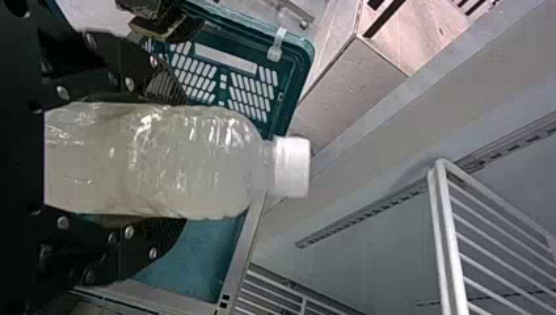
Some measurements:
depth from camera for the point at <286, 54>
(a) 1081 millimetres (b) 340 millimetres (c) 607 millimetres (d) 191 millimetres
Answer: d
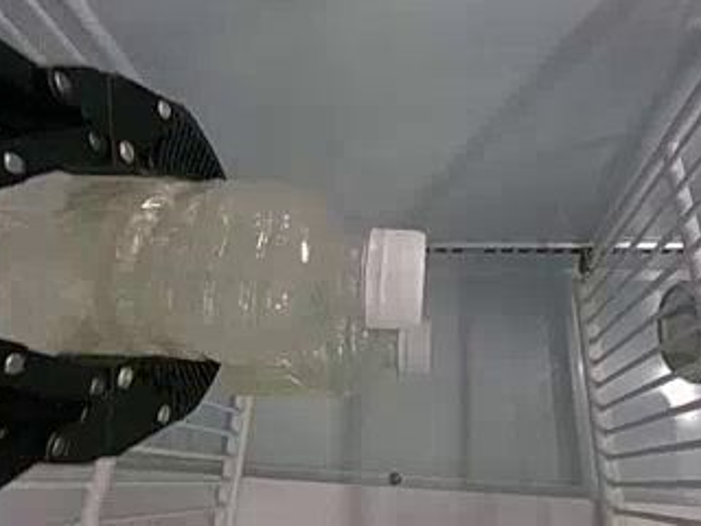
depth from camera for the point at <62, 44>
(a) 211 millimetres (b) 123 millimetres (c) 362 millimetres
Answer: a
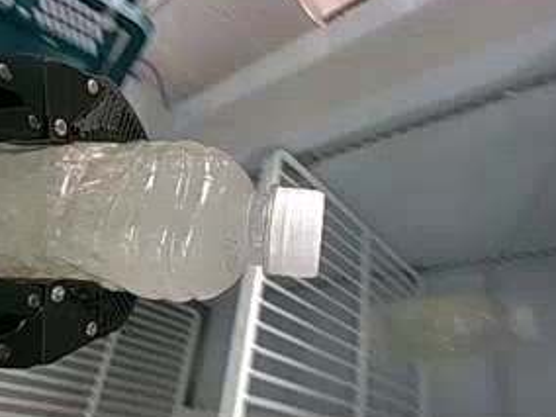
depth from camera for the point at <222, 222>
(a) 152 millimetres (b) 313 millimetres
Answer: a
